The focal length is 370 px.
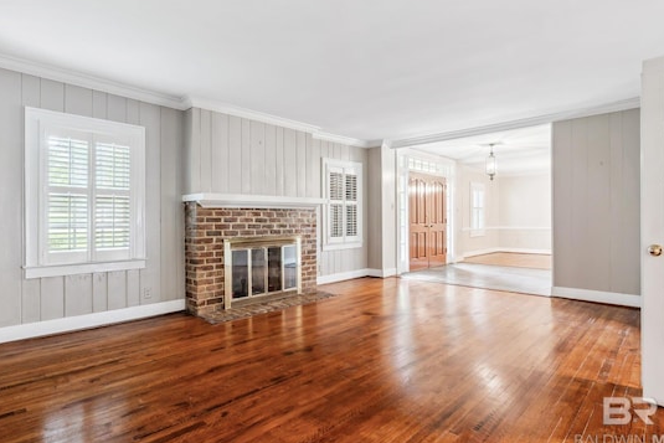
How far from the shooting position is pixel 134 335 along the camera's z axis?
11.8 feet

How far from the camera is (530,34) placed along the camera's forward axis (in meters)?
2.85

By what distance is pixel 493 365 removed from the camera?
9.30ft

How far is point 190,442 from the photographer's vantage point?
189cm

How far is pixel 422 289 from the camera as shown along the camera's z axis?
18.8 feet

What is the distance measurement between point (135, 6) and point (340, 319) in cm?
335

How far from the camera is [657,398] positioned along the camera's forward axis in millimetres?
2224

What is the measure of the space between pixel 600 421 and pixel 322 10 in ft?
9.92

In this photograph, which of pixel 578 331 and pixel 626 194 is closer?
pixel 578 331

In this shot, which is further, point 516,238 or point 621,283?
point 516,238

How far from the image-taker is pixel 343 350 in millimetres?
3167

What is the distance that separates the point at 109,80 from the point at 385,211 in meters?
4.71

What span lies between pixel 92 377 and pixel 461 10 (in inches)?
145

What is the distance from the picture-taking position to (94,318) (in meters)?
3.87

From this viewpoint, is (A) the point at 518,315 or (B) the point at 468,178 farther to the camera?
(B) the point at 468,178

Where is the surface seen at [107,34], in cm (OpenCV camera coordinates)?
(-174, -146, 283)

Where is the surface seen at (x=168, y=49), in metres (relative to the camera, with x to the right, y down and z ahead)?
(-1.39, -1.46, 3.09)

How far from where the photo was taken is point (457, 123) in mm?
5605

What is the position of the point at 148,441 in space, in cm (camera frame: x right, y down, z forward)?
(-94, 112, 190)

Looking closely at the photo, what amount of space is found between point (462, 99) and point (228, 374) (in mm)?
3891

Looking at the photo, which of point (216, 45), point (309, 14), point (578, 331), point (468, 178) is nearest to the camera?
point (309, 14)

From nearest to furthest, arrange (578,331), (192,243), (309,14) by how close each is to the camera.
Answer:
(309,14) < (578,331) < (192,243)

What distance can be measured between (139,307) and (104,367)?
1.44 metres
